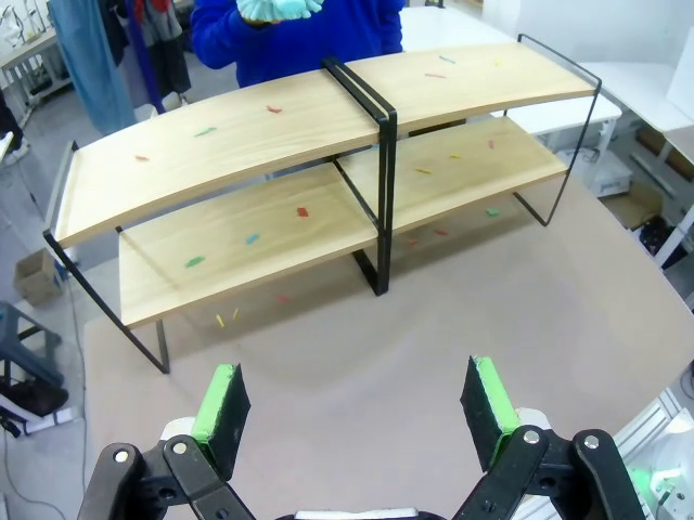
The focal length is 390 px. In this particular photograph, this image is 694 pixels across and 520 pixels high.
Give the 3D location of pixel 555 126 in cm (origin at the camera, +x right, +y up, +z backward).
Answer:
(62.3, 42.0, -101.8)

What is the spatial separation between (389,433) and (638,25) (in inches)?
110.85

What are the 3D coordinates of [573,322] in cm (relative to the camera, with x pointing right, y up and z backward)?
(41.5, -10.3, -64.1)

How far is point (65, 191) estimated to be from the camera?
1.326 ft

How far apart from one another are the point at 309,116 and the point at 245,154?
3.82 inches

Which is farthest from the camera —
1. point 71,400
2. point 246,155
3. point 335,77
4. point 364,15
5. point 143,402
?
point 71,400

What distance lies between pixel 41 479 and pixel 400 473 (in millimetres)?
1727

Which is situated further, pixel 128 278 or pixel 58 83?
pixel 58 83

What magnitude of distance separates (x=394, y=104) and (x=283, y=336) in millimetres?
411

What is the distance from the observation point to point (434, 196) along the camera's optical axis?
0.614 meters

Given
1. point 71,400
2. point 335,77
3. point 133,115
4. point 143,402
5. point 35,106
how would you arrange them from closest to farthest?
1. point 335,77
2. point 143,402
3. point 71,400
4. point 133,115
5. point 35,106

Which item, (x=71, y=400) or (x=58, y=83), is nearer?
(x=71, y=400)

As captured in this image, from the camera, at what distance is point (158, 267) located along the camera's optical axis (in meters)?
0.552

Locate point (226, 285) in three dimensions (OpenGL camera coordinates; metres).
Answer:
(-0.169, -0.027, -0.528)

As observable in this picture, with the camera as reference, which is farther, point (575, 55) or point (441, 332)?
point (575, 55)

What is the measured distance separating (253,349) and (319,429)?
17.8 cm

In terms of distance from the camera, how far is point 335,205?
0.613m

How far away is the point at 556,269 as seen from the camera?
71.4cm

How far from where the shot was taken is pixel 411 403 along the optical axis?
577 mm

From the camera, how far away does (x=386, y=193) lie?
502 millimetres

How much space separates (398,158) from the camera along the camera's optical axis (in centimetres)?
67.8

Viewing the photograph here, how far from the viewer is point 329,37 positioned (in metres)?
0.811

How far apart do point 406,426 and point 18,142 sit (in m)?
4.146
